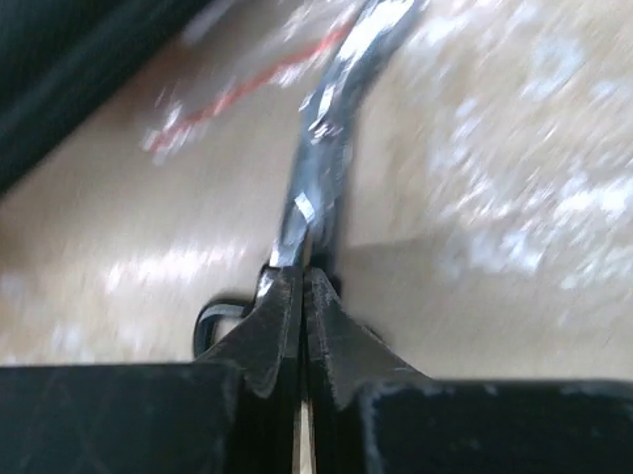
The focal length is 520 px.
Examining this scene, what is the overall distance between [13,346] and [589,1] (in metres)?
0.213

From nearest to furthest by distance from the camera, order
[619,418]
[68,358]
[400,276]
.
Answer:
[619,418] → [400,276] → [68,358]

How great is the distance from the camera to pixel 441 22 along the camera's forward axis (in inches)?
5.24

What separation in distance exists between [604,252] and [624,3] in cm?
6.6

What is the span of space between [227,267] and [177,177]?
3.2 centimetres

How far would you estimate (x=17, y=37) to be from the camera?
3.68 inches

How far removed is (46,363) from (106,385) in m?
0.178

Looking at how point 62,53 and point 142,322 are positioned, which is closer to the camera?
point 62,53

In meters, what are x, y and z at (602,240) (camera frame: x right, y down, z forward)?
(0.080, 0.001, 0.144)

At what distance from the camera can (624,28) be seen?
0.418 ft

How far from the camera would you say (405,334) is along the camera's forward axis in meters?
0.162

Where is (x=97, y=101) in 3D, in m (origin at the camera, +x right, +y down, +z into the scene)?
(-0.042, -0.026, 0.097)

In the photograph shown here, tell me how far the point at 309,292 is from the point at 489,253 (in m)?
0.058

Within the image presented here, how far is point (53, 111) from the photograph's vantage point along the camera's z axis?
0.094 metres

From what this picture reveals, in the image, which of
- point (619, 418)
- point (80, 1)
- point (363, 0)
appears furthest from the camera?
point (363, 0)

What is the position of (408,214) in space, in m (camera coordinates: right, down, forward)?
(0.027, -0.007, 0.150)

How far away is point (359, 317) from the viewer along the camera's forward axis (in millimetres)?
162

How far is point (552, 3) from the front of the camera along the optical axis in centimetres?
12.8

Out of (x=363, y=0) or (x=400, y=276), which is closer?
(x=363, y=0)

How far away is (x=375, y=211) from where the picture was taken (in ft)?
0.497

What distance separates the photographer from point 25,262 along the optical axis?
0.573 feet

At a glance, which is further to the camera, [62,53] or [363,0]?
[363,0]

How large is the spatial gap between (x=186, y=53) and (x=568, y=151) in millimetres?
109
